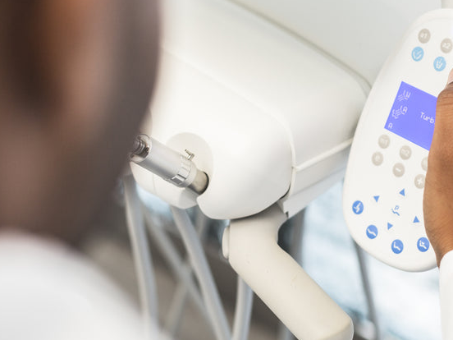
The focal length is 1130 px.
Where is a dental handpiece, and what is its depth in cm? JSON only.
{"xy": [168, 163], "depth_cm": 80.0}
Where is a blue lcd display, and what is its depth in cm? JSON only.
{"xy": [415, 116], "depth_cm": 81.4}
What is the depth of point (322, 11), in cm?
90.5
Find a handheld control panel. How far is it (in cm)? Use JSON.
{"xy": [414, 127], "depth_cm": 81.5}
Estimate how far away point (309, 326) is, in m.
0.778
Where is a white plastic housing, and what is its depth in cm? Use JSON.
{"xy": [286, 285], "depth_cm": 80.0}
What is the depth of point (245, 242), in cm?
83.6
